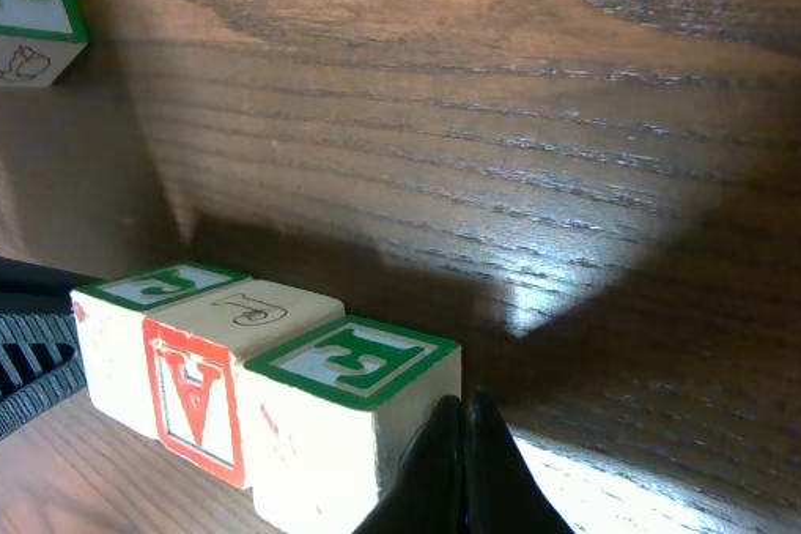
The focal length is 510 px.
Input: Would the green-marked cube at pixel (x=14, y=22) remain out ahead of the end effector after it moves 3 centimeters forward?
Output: yes
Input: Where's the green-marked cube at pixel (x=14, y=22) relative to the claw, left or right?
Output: left
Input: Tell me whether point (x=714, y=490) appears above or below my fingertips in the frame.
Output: below
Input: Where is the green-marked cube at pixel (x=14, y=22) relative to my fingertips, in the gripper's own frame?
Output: left 11.3 centimeters, up 7.0 centimeters, forward 7.0 centimeters
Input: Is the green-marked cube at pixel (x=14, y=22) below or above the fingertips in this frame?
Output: above
